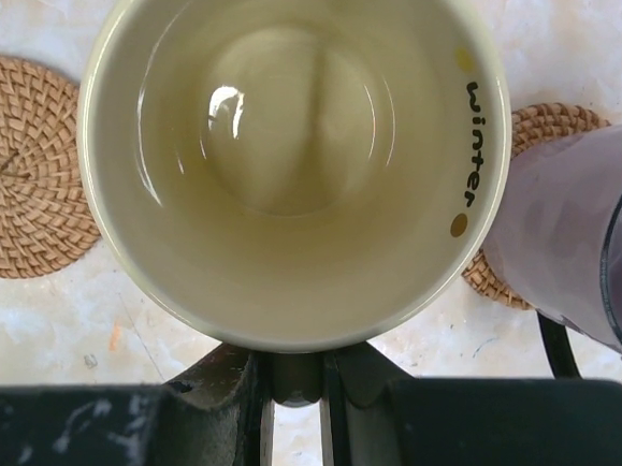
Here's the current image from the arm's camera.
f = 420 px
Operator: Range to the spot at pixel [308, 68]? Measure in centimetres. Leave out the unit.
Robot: 13.4
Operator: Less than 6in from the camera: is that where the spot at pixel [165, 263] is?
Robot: yes
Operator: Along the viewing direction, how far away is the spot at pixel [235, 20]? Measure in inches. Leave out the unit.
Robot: 4.5
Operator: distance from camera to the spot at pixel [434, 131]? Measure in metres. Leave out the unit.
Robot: 0.109
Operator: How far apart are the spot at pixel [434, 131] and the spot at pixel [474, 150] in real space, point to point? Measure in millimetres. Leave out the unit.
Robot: 17
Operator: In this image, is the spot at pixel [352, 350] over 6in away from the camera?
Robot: no
